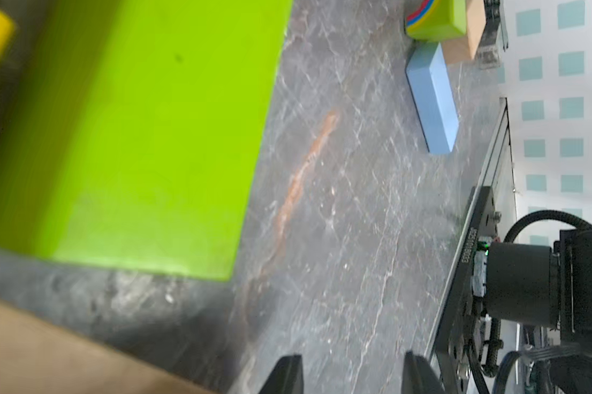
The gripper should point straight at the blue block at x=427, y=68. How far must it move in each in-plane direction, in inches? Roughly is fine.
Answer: right by 2 inches, up by 2 inches
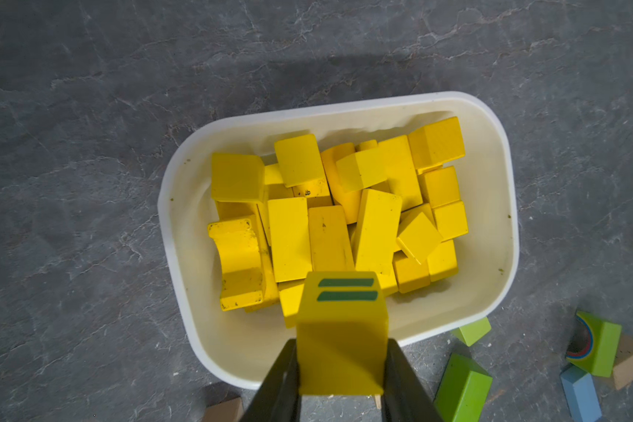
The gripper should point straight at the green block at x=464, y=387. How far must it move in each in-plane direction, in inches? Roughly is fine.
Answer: right by 5 inches, down by 6 inches
